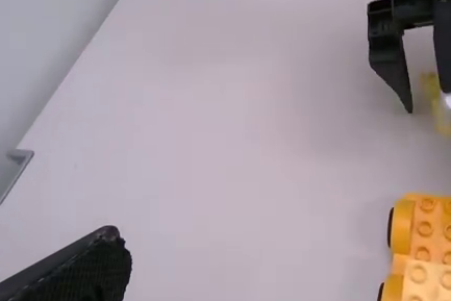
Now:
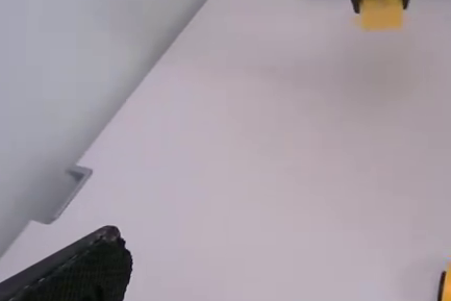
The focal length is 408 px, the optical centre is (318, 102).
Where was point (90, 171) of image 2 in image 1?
[31, 153]
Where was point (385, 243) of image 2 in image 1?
[337, 187]
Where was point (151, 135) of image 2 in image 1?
[93, 109]
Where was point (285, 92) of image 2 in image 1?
[230, 49]
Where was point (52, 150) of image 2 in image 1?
out of view
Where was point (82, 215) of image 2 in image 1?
[26, 197]
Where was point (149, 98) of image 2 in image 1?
[89, 71]
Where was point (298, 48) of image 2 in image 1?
[241, 3]
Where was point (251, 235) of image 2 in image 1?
[202, 196]
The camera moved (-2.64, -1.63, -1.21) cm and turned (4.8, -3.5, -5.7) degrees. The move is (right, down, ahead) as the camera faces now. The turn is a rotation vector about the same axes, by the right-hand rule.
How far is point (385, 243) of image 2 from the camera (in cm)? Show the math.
Match in image 1: (337, 187)
Lens distortion: small
Corrected for the turn = (337, 187) rotated by (-4.8, 3.5, 5.7) degrees = (352, 227)
Shift in x = 352 - 385 = -33 px
Pixels from centre = 352 - 318 = 34 px
Depth = (focal length · move right - pixels from centre · move ahead) / shift = (408 · (-2.64) - 34 · (-1.21)) / (-33) = (-1077.12 - (-41.14)) / (-33) = -1035.98 / (-33) = 31.4 cm
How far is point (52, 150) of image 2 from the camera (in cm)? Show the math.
Match in image 1: out of view, so can't triangulate
Depth by eye ≈ 44.2 cm
